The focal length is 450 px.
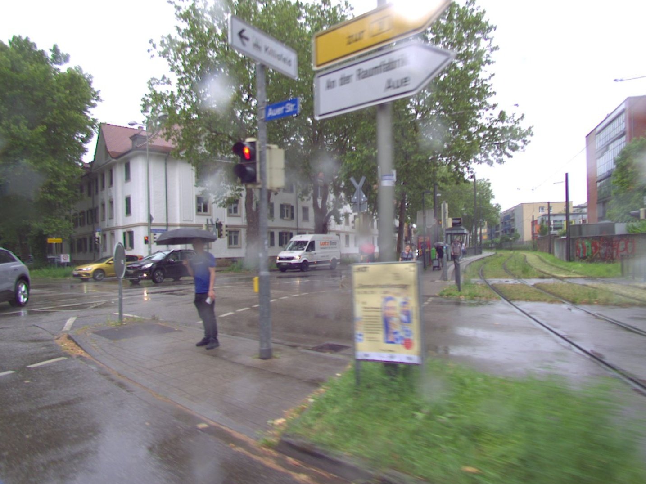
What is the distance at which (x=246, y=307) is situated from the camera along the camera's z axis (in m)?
10.8

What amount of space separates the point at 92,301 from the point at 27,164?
27365 mm

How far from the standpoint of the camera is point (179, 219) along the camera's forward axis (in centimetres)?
3985

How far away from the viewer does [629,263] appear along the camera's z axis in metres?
20.4

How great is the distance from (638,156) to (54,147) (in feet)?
177

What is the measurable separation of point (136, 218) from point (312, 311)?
108 ft

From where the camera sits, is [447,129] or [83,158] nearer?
[447,129]

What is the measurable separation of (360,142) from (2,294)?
36.6 ft

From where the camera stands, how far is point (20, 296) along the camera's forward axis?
40.0 ft

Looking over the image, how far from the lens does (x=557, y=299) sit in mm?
11704

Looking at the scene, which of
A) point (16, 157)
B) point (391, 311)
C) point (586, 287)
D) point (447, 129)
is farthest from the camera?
point (16, 157)

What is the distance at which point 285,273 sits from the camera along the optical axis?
1205 inches

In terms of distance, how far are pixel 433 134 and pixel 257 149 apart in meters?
2.60

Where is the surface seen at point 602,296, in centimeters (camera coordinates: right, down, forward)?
(715, 135, 1134)

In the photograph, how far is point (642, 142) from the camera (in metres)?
43.6

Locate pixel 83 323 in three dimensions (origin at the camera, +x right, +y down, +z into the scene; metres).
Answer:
(-4.81, 1.60, 9.11)

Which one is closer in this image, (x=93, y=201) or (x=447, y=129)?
(x=447, y=129)

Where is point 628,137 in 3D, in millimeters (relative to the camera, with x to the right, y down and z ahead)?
(35386, -11709, 51389)

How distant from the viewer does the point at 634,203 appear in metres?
42.3

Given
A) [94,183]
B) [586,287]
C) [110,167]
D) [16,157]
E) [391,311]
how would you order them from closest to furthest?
[391,311] → [586,287] → [16,157] → [110,167] → [94,183]

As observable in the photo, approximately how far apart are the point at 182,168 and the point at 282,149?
119 ft

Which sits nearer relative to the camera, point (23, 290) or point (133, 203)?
point (23, 290)

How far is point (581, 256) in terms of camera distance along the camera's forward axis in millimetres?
30235
